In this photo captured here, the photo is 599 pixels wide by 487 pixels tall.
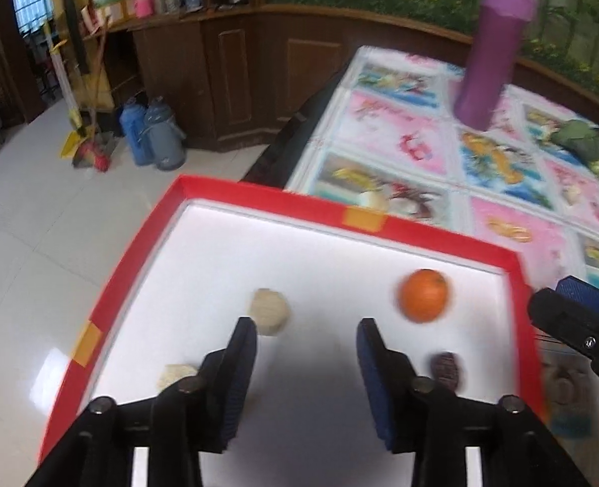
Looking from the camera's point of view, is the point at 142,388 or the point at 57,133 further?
the point at 57,133

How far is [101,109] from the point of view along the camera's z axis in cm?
154.7

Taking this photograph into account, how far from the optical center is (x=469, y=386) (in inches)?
6.12

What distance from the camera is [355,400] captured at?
0.150m

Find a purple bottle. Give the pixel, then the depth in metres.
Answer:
(493, 57), 0.273 metres

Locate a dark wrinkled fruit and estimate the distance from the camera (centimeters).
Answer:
(446,367), 14.9 centimeters

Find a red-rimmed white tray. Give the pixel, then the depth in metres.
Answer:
(363,218), 0.205 metres

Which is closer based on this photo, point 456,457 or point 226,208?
point 456,457

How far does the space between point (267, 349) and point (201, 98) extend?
142.9 cm

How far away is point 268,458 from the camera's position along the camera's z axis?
5.07 inches

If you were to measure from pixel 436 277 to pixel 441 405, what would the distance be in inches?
4.44

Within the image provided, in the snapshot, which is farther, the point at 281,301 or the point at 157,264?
the point at 157,264

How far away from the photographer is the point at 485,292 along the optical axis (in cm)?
19.7

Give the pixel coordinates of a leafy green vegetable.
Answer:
(581, 139)

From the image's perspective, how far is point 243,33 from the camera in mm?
1103

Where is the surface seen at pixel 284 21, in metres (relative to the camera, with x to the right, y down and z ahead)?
(-0.067, -0.921, 1.053)

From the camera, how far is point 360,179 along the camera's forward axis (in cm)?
27.0

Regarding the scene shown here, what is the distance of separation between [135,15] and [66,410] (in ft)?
5.772

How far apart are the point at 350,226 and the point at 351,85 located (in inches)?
10.70

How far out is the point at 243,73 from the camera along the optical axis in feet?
4.131

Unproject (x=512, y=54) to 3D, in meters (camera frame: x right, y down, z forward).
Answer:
(0.260, -0.234, 0.262)
